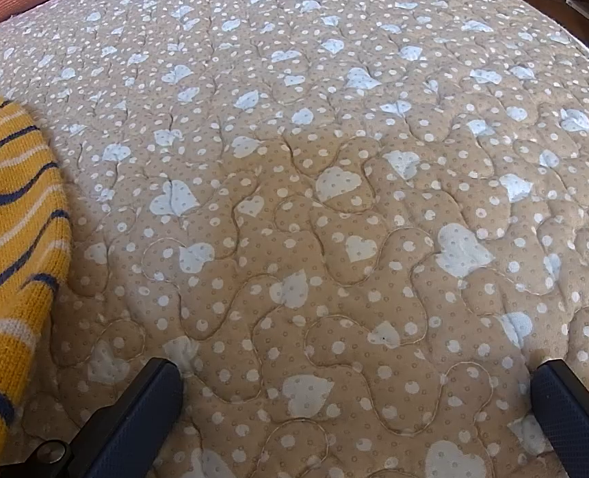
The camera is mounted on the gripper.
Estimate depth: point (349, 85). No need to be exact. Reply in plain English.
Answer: The z-distance from the camera to point (349, 85) is 17 centimetres.
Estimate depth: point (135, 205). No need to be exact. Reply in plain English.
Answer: The z-distance from the camera to point (135, 205) is 14 centimetres.
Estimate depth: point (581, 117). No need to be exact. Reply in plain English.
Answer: The z-distance from the camera to point (581, 117) is 15 centimetres.
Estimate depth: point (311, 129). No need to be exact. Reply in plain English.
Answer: The z-distance from the camera to point (311, 129) is 15 centimetres.
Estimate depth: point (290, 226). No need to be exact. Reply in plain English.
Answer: The z-distance from the camera to point (290, 226) is 13 centimetres.
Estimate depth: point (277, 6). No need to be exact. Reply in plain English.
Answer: The z-distance from the camera to point (277, 6) is 24 centimetres.
